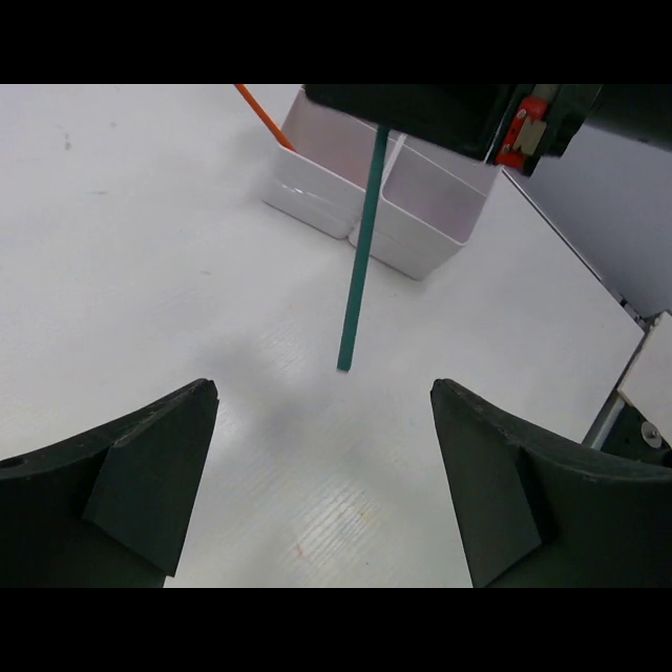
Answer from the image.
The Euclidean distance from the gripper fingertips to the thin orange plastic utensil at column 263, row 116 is 25.2 centimetres.
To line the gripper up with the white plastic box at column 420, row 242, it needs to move 8.1 centimetres to the right.
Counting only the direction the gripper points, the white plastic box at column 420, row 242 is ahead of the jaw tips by 22.3 centimetres.
